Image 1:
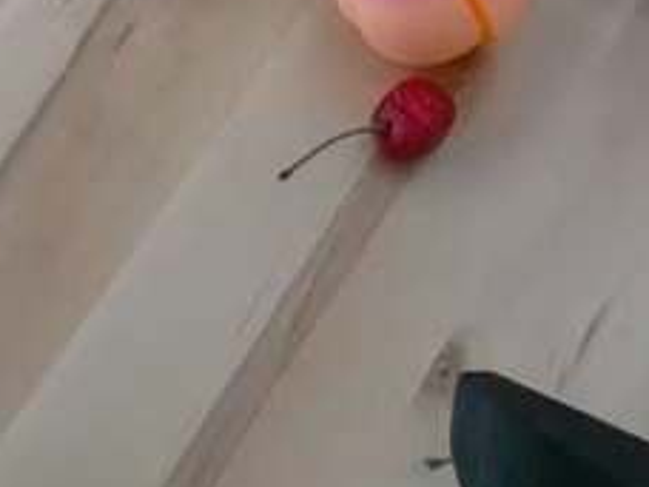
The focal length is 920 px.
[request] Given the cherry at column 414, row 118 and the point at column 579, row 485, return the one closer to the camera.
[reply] the point at column 579, row 485
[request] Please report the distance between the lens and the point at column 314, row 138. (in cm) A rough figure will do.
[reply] about 28 cm
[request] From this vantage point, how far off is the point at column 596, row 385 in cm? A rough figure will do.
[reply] about 26 cm
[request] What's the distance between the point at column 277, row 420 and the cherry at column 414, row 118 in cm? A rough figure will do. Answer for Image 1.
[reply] about 9 cm
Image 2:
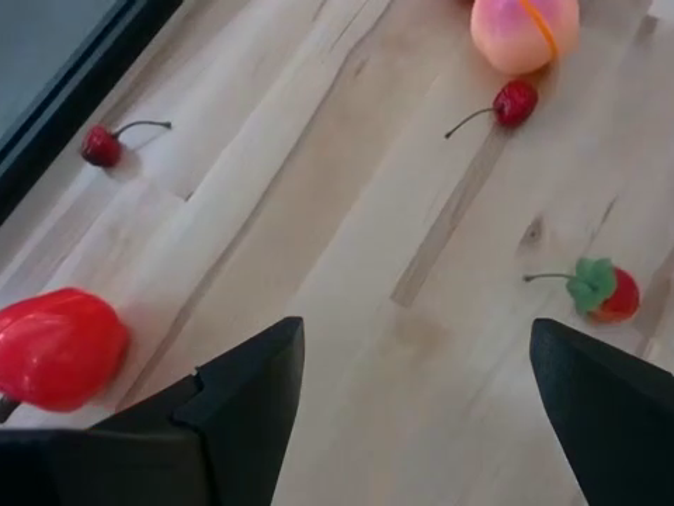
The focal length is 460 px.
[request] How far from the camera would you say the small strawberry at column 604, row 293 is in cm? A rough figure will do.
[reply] about 20 cm
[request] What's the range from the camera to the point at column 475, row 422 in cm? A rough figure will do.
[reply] about 21 cm
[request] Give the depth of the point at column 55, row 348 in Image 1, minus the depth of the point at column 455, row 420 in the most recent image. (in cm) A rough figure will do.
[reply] 4 cm
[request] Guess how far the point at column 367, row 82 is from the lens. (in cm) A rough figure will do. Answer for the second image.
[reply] about 28 cm
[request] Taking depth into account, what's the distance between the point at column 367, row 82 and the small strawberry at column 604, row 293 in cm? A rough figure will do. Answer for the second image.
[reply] about 18 cm
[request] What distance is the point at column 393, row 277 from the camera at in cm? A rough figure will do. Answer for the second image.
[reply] about 24 cm
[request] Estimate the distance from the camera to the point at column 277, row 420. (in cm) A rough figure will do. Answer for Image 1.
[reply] about 25 cm
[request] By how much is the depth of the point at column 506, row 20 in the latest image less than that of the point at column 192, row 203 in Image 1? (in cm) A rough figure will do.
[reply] 5 cm
